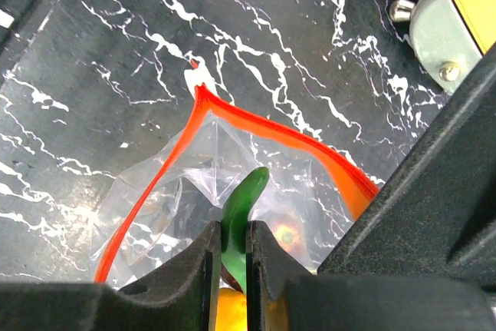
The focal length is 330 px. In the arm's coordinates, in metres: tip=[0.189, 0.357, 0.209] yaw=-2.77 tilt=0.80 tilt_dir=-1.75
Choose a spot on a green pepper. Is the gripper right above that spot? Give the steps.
Green pepper: at (245, 193)
Spot straight below the gripper: (144, 167)
Offset right in the picture ≈ 0.000 m
Offset up in the picture ≈ 0.017 m, after correcting for the viewing angle (in raw pixels, the point is below the landing spot)
Picture right, in the arm's axes = (cos(yaw), sin(yaw)) = (cos(-2.77), sin(-2.77)) = (-0.932, -0.363)
Picture up, in the arm's axes = (-sin(yaw), cos(yaw)) = (0.363, -0.932)
Move = offset right × picture right + offset up × picture up = 0.000 × (-0.932, -0.363) + 0.017 × (0.363, -0.932) = (0.006, -0.016) m
Target = tip + move = (0.189, 0.357) + (0.006, -0.016) = (0.195, 0.341) m
Distance to move = √(0.006² + (-0.016)²) = 0.017 m
Lined up (within 0.02 m)? 0.017 < 0.02, so yes
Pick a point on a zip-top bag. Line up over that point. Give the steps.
Zip-top bag: at (158, 201)
Spot straight below the gripper: (144, 167)
Offset right in the picture ≈ 0.010 m
Offset up in the picture ≈ -0.034 m
Picture right, in the arm's axes = (cos(yaw), sin(yaw)) = (cos(-2.77), sin(-2.77)) = (-0.932, -0.363)
Picture up, in the arm's axes = (-sin(yaw), cos(yaw)) = (0.363, -0.932)
Move = offset right × picture right + offset up × picture up = 0.010 × (-0.932, -0.363) + (-0.034) × (0.363, -0.932) = (-0.022, 0.028) m
Target = tip + move = (0.189, 0.357) + (-0.022, 0.028) = (0.167, 0.385) m
Distance to move = √((-0.022)² + 0.028²) = 0.036 m
Lined up before moving (within 0.02 m)? 0.036 ≥ 0.02, so no
